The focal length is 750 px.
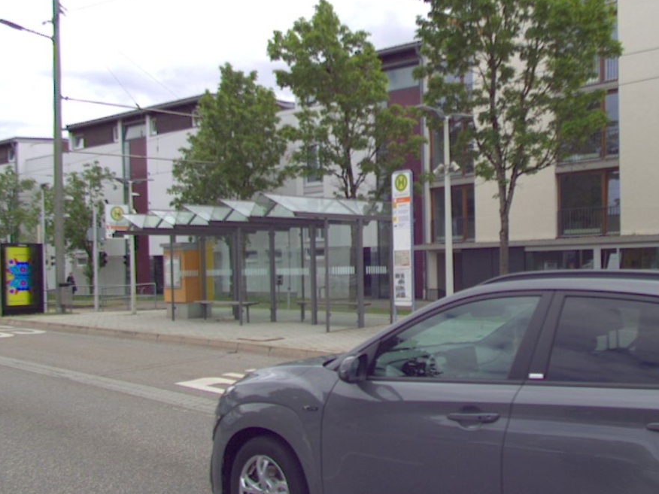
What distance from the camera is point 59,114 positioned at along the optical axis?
25.3 m

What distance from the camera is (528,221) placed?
94.8ft

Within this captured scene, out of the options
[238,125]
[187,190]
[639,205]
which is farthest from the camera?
[187,190]

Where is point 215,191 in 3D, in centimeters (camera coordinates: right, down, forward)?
(-549, -262, 3704)

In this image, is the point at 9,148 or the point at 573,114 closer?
the point at 573,114

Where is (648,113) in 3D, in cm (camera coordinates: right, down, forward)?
(1098, -446, 2541)

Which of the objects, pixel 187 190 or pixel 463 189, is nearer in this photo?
pixel 463 189

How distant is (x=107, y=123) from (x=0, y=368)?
36231 millimetres

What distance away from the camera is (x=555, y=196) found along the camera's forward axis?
28.1 m

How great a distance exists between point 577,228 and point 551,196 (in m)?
2.31

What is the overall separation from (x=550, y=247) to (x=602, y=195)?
455cm

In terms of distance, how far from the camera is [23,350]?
16.4 metres

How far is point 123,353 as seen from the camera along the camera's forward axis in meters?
14.8

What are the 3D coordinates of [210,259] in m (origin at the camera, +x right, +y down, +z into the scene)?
(-3.22, 0.35, 20.68)

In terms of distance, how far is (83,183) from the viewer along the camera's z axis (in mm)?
49957

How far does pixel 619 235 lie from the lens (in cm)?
2631

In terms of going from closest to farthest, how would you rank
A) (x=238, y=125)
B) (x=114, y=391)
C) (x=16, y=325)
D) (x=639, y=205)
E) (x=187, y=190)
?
(x=114, y=391), (x=16, y=325), (x=639, y=205), (x=238, y=125), (x=187, y=190)

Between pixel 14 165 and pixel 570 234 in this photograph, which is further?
pixel 14 165

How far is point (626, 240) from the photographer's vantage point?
80.4ft

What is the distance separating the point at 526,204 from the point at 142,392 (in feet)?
70.7

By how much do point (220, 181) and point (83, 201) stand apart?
1729 cm

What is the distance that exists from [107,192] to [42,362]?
35.6 meters

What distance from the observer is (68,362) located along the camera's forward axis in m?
14.1
